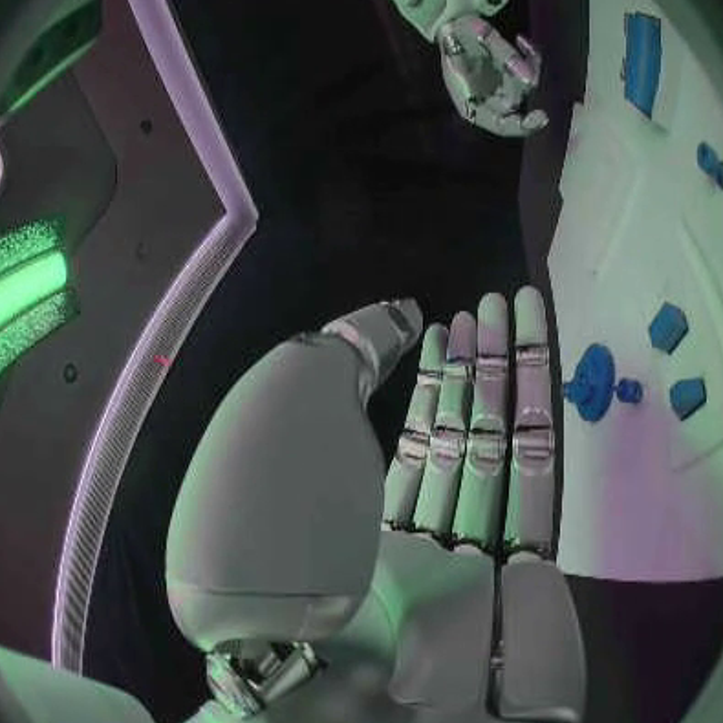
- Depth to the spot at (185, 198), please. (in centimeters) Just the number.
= 119.7
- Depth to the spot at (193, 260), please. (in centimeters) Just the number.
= 132.4
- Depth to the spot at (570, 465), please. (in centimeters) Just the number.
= 19.8
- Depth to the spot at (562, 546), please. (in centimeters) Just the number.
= 17.4
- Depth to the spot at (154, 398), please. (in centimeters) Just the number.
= 127.8
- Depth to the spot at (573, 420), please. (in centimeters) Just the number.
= 20.7
